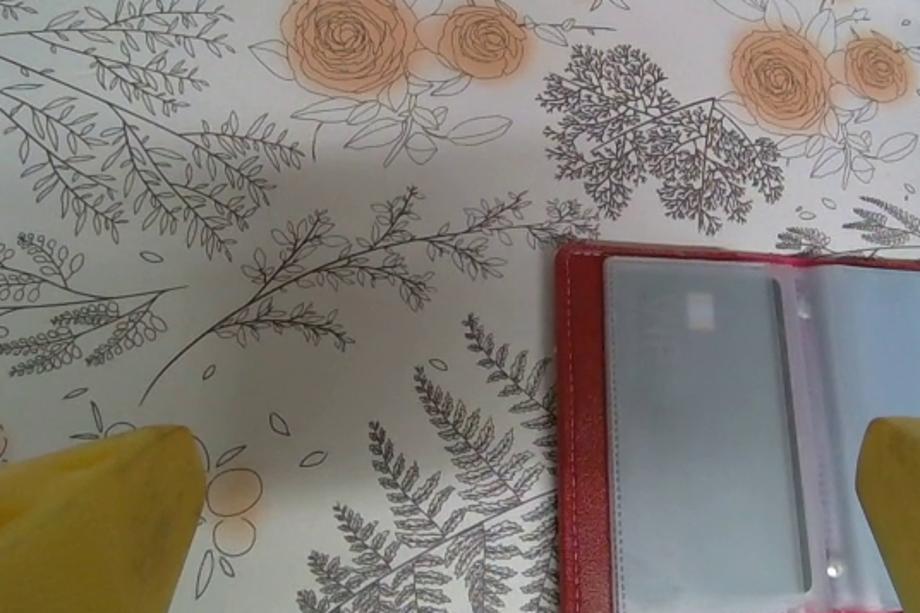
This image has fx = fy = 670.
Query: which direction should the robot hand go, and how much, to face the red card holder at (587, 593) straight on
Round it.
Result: right by 2 centimetres / down by 9 centimetres
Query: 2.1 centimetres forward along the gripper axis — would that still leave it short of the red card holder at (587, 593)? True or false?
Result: true
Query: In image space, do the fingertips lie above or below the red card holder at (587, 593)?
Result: above
